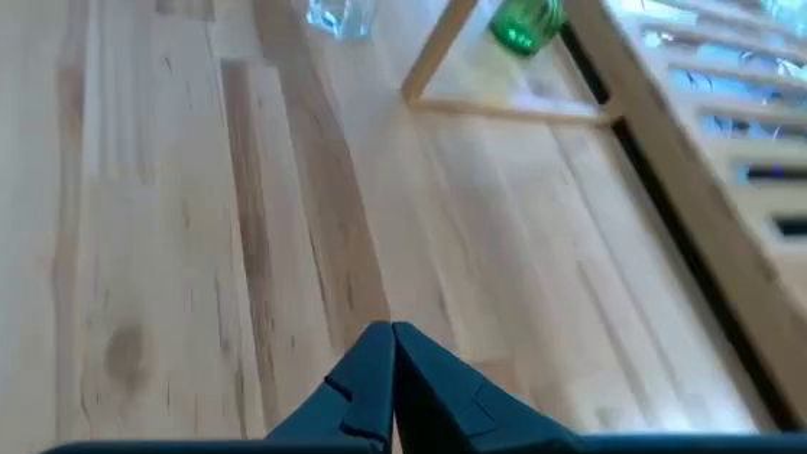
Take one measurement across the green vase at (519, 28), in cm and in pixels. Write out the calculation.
Physical span ≈ 7.1 cm
Edges: (490, 28), (560, 28)
Apparent span = 560 - 490 = 70 px
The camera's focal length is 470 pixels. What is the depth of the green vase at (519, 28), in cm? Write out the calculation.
Depth = focal length * physical span / apparent span = 470 * 7.1 / 70 = 47.7 cm
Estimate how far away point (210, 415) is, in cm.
23.5
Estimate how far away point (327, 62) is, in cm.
39.0
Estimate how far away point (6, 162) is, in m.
0.258
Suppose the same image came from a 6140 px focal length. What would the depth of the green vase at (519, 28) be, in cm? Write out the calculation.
Depth = focal length * physical span / apparent span = 6140 * 7.1 / 70 = 622.8 cm
